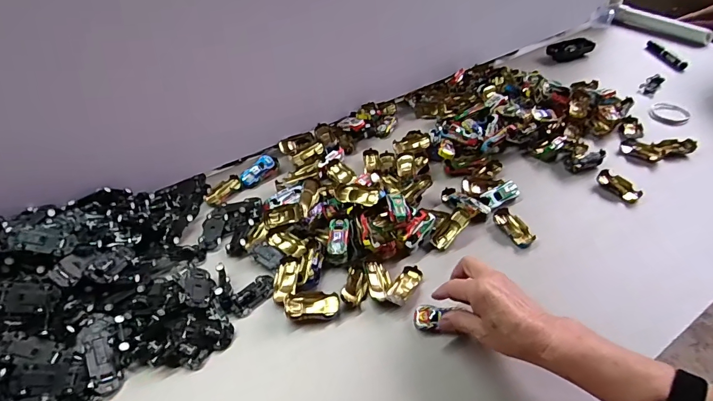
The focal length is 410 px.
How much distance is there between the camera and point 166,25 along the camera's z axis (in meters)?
1.195

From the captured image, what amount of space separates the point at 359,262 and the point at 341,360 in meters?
0.125

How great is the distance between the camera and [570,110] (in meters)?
0.721

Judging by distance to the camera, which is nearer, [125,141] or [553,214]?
[553,214]

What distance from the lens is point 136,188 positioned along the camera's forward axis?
1.256 meters

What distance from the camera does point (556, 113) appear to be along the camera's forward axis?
705 mm

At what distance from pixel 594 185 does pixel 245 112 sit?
1039 millimetres

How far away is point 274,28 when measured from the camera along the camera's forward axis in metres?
1.217

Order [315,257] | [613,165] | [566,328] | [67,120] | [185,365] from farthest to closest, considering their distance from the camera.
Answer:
1. [67,120]
2. [613,165]
3. [315,257]
4. [185,365]
5. [566,328]

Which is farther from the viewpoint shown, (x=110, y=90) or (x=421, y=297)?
(x=110, y=90)

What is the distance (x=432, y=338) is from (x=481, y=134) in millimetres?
378

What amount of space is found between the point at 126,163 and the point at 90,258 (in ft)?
2.800

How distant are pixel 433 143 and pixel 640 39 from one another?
2.061ft

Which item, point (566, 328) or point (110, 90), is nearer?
point (566, 328)

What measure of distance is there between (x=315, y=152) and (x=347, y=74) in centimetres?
60.6

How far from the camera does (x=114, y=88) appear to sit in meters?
1.164

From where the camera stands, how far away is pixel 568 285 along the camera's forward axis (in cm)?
69.4

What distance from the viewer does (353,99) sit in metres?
1.237

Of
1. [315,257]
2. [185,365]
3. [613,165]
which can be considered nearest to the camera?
[185,365]

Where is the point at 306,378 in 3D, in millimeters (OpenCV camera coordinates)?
(-54, 192, 440)

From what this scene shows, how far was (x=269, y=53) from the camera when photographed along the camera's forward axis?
4.021 feet

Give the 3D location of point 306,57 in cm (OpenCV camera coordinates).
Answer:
(-15.0, -43.2, 123.3)

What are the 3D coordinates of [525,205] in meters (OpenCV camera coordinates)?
(0.290, 0.009, 0.701)
